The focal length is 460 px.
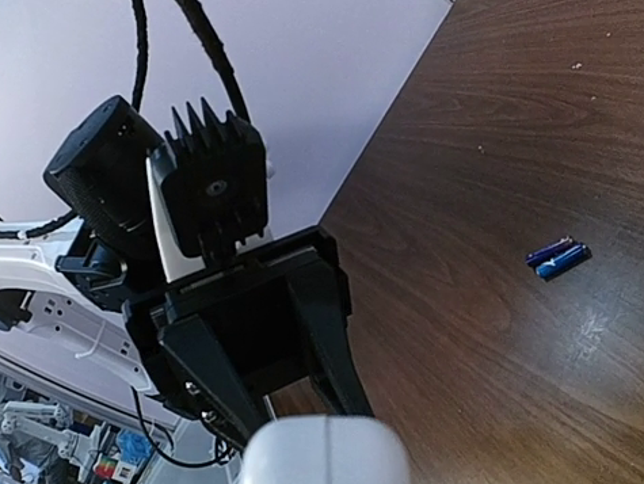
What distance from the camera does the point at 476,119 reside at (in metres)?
0.504

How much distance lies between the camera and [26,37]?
0.568 m

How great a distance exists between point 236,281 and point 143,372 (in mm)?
408

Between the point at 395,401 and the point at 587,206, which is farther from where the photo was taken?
the point at 395,401

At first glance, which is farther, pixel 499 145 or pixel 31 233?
pixel 499 145

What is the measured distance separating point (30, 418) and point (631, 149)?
5.196 feet

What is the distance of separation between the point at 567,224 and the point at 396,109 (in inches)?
16.54

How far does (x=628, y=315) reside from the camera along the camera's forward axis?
257mm

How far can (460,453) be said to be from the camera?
32.1 cm

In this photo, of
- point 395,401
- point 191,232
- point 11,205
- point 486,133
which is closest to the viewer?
point 191,232

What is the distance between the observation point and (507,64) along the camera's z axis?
0.498 metres

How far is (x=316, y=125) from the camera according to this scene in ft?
2.456

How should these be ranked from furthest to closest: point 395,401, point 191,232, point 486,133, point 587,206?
point 486,133, point 395,401, point 587,206, point 191,232

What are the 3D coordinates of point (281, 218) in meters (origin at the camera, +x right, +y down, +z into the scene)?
(-0.069, -0.039, 0.774)

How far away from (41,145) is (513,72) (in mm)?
686

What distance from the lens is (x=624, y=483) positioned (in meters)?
0.206

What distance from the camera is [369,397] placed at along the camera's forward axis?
0.441m

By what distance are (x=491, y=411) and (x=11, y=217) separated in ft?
2.399

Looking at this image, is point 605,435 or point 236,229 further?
point 605,435

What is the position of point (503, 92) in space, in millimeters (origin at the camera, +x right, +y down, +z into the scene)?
(209, -169, 481)

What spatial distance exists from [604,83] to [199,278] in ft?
1.268

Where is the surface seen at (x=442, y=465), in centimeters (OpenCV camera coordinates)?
(9.5, 17.7, 32.7)

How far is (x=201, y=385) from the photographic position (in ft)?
0.516
